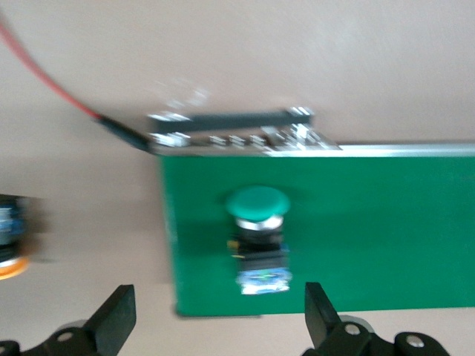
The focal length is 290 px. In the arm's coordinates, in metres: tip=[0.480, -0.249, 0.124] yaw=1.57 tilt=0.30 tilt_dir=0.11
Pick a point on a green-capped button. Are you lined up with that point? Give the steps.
Green-capped button: pixel (257, 237)
Going straight down, the gripper lands at: (223, 227)
Gap right in the image: about 0.026 m
Gap up in the image: about -0.004 m
Image right, in the arm's axes = (cos(yaw), sin(yaw)) = (cos(1.57), sin(1.57)) = (0.001, 1.000)
Image up, in the arm's axes = (-sin(yaw), cos(yaw)) = (-1.000, 0.001)
Move = gap right * image right + gap up * image up = 0.026 * (0.001, 1.000) + (-0.004) * (-1.000, 0.001) = (0.004, 0.026) m
Target = tip + move = (0.480, -0.249) + (0.004, 0.026) = (0.484, -0.223) m
Length of the move = sqrt(0.004^2 + 0.026^2) = 0.026 m
Lined up (within 0.02 m)? 0.026 >= 0.02, so no
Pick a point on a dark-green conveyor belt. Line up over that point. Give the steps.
Dark-green conveyor belt: pixel (386, 223)
Going straight down, the gripper lands at: (223, 227)
Gap right in the image: about 0.130 m
Gap up in the image: about 0.000 m
Image right, in the arm's axes = (cos(yaw), sin(yaw)) = (cos(1.57), sin(1.57)) = (0.001, 1.000)
Image up, in the arm's axes = (-sin(yaw), cos(yaw)) = (-1.000, 0.001)
Move = gap right * image right + gap up * image up = 0.130 * (0.001, 1.000) + 0.000 * (-1.000, 0.001) = (0.000, 0.130) m
Target = tip + move = (0.480, -0.249) + (0.000, 0.130) = (0.480, -0.119) m
Length of the move = sqrt(0.000^2 + 0.130^2) = 0.130 m
Lined up before the move (within 0.02 m)? 0.130 >= 0.02, so no
